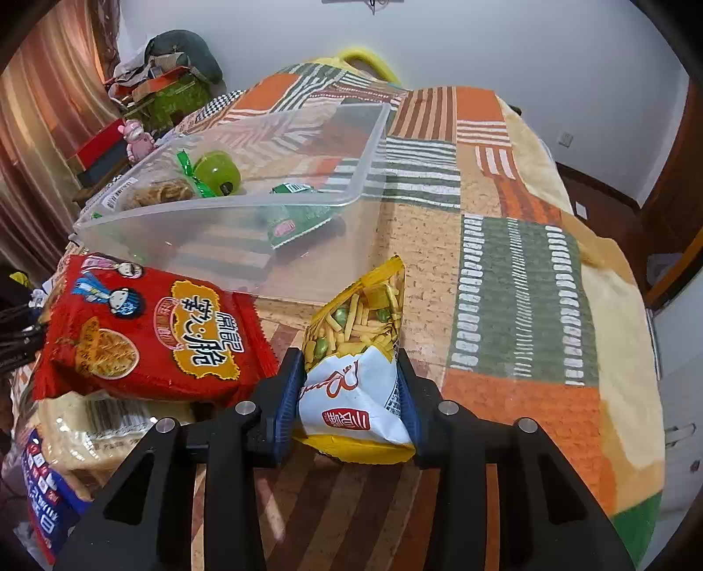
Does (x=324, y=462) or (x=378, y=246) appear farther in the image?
(x=378, y=246)

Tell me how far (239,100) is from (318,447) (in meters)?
0.77

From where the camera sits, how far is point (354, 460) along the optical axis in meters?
0.08

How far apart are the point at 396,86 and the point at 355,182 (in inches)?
29.38

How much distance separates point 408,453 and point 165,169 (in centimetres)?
26.3

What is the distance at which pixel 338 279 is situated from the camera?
132 mm

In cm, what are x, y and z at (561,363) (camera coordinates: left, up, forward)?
(-12.1, -4.0, 11.2)

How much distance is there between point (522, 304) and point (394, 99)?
535 mm

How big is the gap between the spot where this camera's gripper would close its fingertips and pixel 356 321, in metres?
0.03

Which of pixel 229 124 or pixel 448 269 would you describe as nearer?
pixel 448 269

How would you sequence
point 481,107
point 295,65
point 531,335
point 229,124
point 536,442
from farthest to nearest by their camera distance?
1. point 295,65
2. point 481,107
3. point 229,124
4. point 531,335
5. point 536,442

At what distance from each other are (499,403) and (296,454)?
3.85 inches

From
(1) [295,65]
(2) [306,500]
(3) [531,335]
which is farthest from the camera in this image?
(1) [295,65]

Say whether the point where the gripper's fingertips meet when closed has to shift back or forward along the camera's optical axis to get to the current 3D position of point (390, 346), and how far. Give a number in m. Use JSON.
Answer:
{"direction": "back", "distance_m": 0.027}

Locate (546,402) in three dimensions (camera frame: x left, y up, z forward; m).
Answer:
(-0.103, -0.057, 0.102)

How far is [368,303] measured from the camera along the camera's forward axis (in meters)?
0.12

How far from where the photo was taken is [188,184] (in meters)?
0.19

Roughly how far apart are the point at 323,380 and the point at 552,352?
0.412 feet

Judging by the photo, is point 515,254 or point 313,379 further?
point 515,254

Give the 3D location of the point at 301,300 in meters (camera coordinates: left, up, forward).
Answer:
(0.024, -0.005, 0.155)

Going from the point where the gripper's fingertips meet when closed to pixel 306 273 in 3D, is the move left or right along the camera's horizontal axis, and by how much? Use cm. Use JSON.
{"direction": "left", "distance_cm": 1.9}

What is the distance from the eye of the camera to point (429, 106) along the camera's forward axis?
0.46 metres

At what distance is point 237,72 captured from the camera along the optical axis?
118.0 cm

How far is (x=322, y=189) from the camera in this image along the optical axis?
0.760ft

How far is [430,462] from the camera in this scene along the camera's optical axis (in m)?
0.06

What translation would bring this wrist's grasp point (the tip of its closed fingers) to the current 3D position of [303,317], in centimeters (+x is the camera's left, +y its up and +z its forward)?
(2.4, 2.2, 2.1)

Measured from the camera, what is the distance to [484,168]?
328 millimetres
